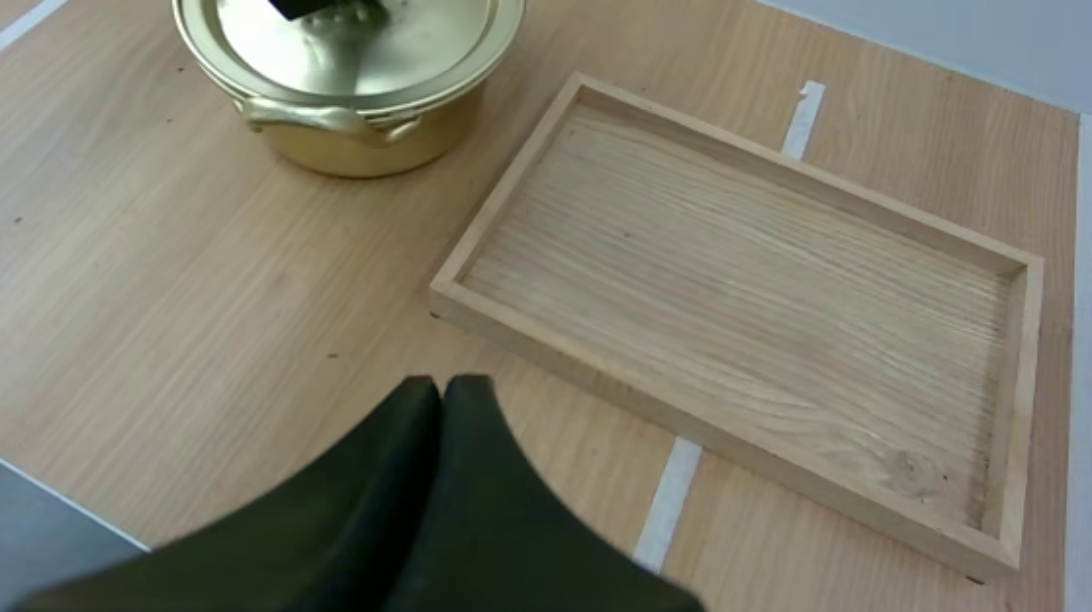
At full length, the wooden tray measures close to 10.3 in.
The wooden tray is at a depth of 15.0 in.
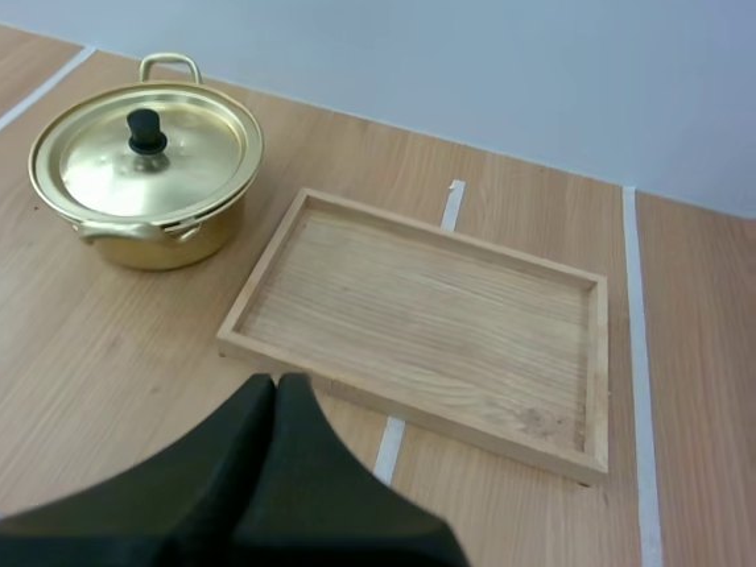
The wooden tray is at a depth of 15.1 in.
